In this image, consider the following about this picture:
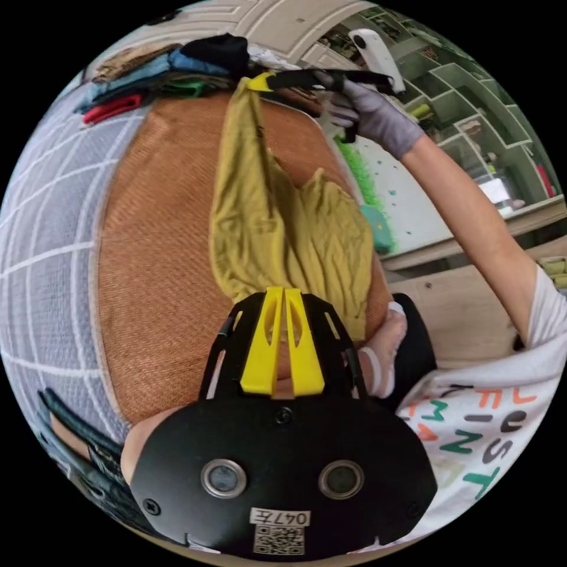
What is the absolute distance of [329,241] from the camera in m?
0.595

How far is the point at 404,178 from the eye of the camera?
1404mm

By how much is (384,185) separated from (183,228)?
7.608ft

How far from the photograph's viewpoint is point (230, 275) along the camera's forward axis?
15.57 inches

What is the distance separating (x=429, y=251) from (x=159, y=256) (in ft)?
7.980

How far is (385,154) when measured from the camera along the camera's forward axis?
58.26 inches

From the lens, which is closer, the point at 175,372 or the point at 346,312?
the point at 175,372

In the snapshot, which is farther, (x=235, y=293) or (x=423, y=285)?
(x=423, y=285)

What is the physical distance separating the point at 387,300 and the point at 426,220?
4.988 feet

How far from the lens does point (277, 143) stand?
598mm

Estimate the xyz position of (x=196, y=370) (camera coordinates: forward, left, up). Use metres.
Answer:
(0.331, 0.209, -0.190)

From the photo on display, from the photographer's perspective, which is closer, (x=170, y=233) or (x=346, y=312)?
(x=170, y=233)

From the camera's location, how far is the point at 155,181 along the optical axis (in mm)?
338

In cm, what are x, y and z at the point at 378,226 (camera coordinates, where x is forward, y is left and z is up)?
(148.3, -95.0, 64.5)

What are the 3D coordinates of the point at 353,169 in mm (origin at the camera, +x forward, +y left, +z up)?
(1944, -991, 1745)

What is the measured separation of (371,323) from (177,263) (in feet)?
2.321

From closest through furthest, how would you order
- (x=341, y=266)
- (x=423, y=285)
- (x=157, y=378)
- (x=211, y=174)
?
(x=157, y=378) < (x=211, y=174) < (x=341, y=266) < (x=423, y=285)

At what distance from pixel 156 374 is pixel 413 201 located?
2437mm

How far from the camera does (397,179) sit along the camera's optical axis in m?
1.497

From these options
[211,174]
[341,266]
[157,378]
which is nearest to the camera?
[157,378]

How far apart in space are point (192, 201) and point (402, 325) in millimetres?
882

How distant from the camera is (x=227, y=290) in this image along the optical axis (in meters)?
0.389

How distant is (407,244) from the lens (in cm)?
165.8
